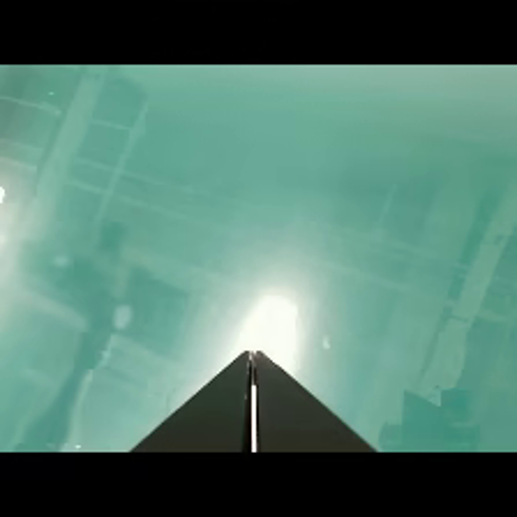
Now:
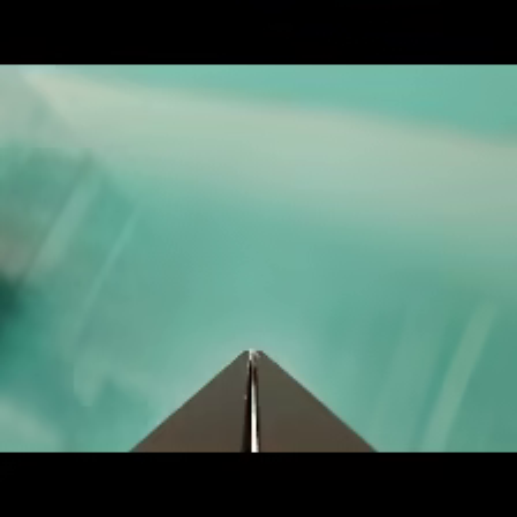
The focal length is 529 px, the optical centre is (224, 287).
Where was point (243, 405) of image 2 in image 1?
on the gripper
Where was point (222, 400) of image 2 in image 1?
on the gripper
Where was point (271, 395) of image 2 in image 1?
on the gripper
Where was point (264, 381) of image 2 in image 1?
on the gripper
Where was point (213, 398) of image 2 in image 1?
on the gripper
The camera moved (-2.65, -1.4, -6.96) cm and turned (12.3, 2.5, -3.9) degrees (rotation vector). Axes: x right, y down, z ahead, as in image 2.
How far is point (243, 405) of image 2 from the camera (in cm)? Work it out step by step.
Match in image 1: it moves with the camera, so can't triangulate
Depth ≈ 12.7 cm
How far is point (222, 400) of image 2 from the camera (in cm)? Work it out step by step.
Match in image 1: it moves with the camera, so can't triangulate
Depth ≈ 12.8 cm
